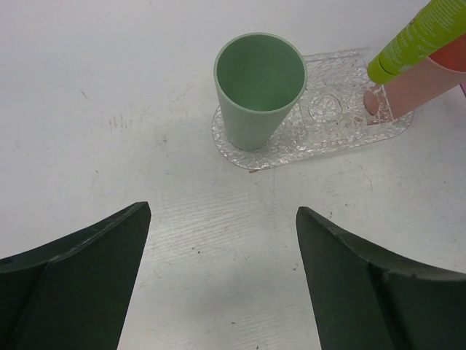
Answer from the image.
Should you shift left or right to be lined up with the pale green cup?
right

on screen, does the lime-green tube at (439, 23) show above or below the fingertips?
above

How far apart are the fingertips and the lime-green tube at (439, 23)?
~21.9cm

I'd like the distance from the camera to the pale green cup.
~31.4cm

